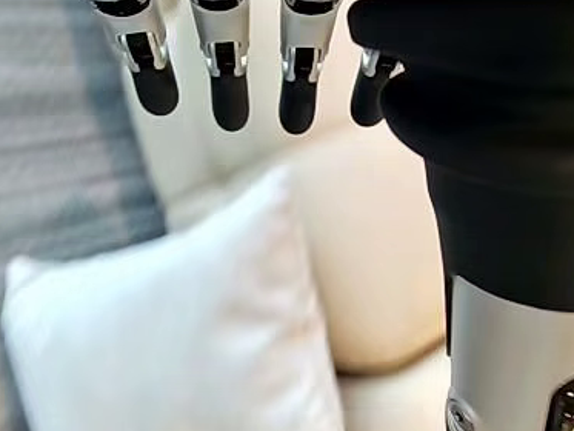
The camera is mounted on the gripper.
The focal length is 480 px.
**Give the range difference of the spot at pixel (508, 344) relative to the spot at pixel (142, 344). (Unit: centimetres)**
-31.1 cm

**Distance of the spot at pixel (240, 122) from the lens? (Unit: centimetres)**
19.8 cm

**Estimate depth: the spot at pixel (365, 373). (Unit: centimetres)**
39.5 cm

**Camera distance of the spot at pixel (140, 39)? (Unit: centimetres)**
14.6 cm

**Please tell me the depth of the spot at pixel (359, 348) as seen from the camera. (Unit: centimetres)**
38.4 cm

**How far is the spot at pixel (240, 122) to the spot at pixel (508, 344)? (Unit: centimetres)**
15.4 cm

